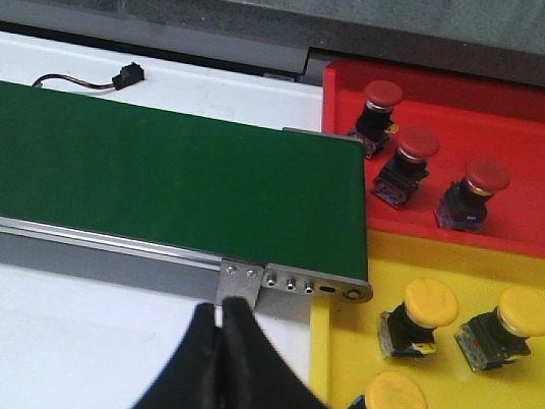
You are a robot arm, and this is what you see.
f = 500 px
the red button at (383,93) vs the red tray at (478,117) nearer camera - the red button
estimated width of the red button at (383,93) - 3.5 centimetres
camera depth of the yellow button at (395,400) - 30.7 centimetres
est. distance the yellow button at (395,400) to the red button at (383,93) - 30.3 centimetres
